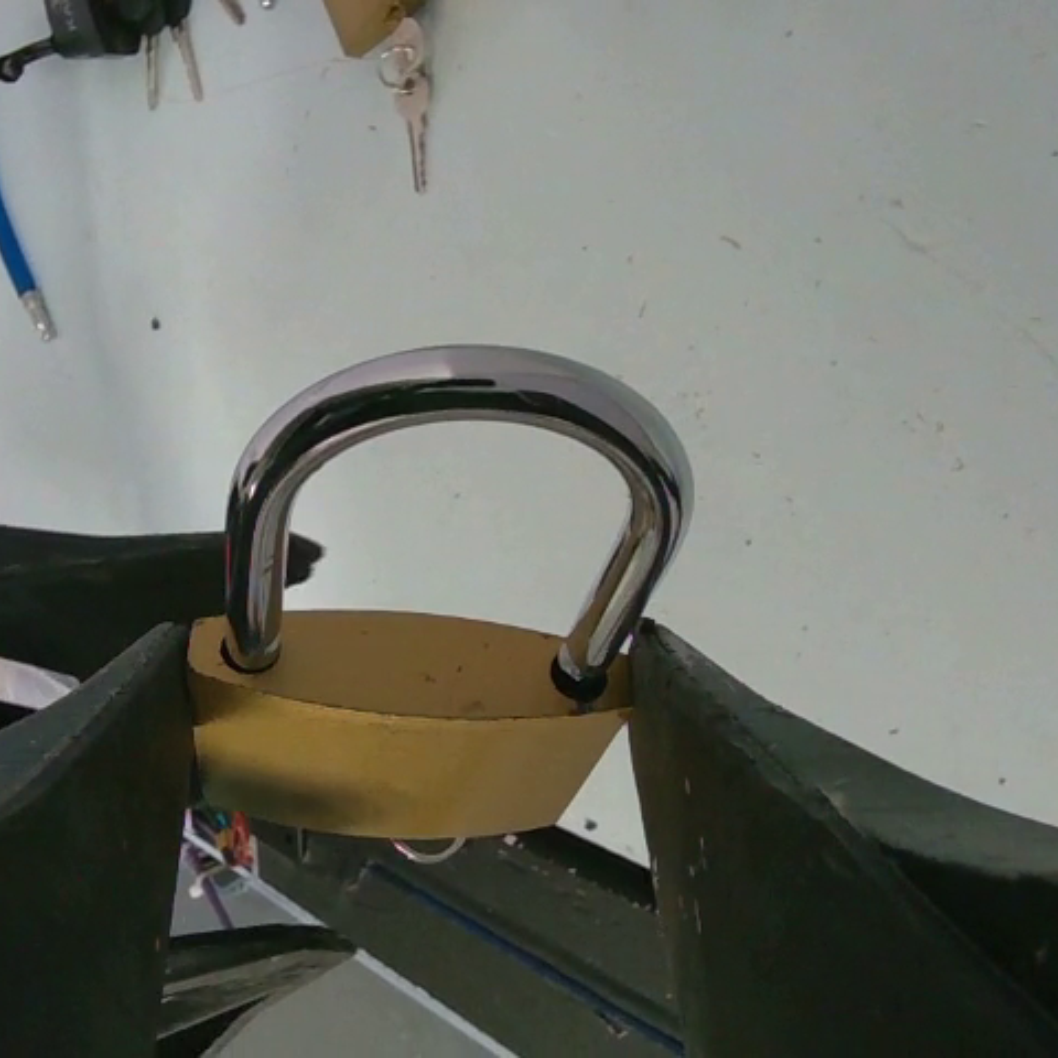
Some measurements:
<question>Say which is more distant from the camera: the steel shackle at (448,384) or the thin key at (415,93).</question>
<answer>the thin key</answer>
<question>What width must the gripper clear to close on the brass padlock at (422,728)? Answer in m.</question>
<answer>0.055 meters</answer>
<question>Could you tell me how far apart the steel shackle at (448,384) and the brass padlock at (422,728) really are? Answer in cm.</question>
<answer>4.7 centimeters</answer>
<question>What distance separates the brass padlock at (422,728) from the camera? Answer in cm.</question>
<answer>12.4 centimeters</answer>
